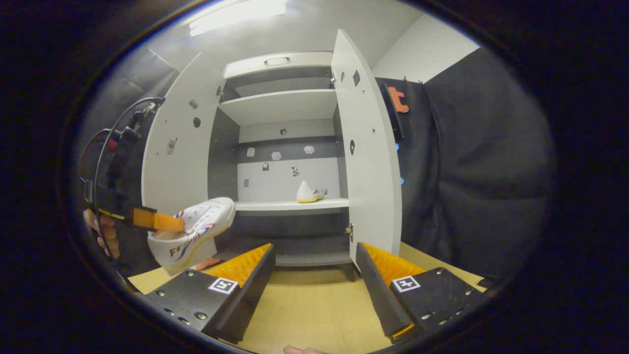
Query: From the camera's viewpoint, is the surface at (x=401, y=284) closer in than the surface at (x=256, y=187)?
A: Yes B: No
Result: A
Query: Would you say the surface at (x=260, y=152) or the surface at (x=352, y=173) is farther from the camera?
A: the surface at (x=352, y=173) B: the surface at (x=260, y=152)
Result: B
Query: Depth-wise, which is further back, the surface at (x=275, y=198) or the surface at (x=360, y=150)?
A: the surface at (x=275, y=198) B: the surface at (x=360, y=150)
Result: A
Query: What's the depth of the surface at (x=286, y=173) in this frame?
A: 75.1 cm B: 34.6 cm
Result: A
